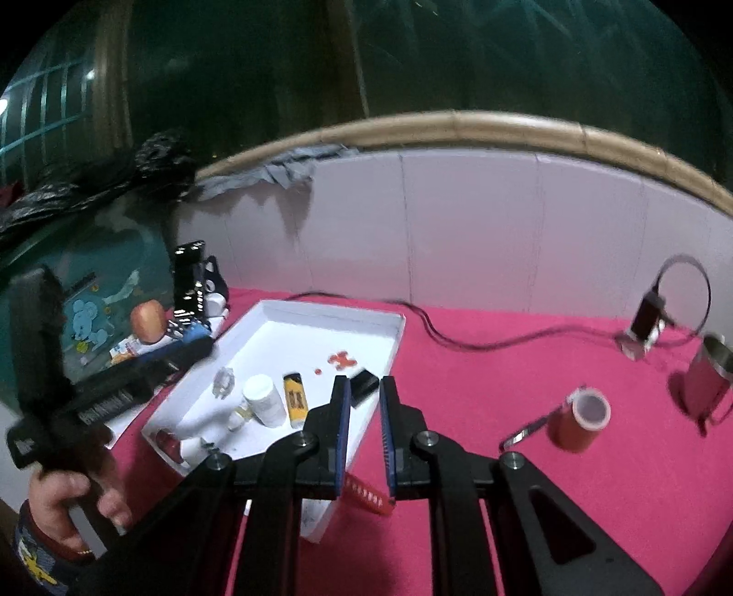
Q1. Estimate how far from the lens the spot at pixel x=389, y=428 is. A rough figure will do.
A1. About 9 cm.

Q2. What is the direct line distance between the spot at pixel x=563, y=362 and the spot at pixel x=387, y=534? A rough figure will do.
A2. About 30 cm.

Q3. By what amount is the spot at pixel x=365, y=297 deeper than the spot at pixel x=387, y=534? A rough figure will do.
A3. About 32 cm.

Q4. Which is nearest the camera out of the spot at pixel x=147, y=203 and the spot at pixel x=563, y=362?
A4. The spot at pixel x=563, y=362.

Q5. Please report the distance between the lens and the spot at pixel x=430, y=367. A rough figure will do.
A5. About 35 cm.

Q6. Range to the spot at pixel x=136, y=386? A rough figure will do.
A6. About 10 cm.

